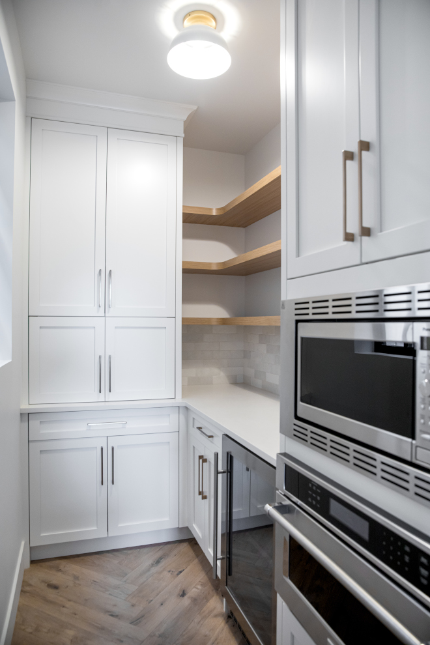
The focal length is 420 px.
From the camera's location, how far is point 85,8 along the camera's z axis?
5.57 ft

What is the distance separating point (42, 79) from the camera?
7.32 ft

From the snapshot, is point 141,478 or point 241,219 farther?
point 241,219

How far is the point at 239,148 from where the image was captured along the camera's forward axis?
10.2 ft

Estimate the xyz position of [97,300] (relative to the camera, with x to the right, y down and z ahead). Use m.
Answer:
(-0.68, -0.13, 2.41)

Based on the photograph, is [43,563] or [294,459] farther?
[43,563]

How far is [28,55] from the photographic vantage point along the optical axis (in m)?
2.01

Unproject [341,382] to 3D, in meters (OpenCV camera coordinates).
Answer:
(0.29, 0.14, 0.96)

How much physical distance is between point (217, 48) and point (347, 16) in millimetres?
1005

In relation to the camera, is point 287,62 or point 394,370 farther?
point 287,62

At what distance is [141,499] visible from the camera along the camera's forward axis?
2424 mm

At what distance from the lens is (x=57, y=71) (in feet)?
7.07

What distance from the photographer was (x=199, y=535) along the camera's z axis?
2.21 m

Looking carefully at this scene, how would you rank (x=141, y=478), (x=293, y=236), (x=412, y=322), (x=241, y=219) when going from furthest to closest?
(x=241, y=219), (x=141, y=478), (x=293, y=236), (x=412, y=322)

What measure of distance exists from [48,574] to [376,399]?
214cm

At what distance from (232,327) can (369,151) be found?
2384 mm

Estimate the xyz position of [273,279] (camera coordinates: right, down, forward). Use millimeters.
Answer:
(391, -286, 2787)

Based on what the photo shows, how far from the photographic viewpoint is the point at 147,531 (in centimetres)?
246

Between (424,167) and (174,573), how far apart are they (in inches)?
87.5

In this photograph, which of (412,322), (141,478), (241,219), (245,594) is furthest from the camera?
(241,219)

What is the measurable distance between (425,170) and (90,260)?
6.56 feet

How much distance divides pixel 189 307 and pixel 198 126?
125 cm

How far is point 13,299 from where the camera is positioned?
1.90m
